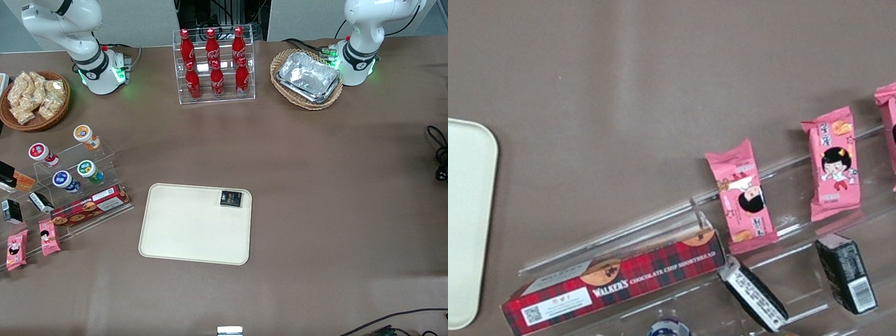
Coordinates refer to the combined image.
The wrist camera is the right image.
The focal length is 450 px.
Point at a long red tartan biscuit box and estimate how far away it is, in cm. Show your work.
Pixel: (611, 284)
Opposite edges: (504, 316), (719, 243)
Size in pixels = √((719 - 504)² + (316 - 243)²) = 227 px
Real size ≈ 23.7 cm
Depth = focal length × real size / size in pixels = 450 × 23.7 / 227 = 47.0 cm
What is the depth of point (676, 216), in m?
0.57
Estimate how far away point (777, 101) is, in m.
0.56
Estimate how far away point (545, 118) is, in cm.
55.8
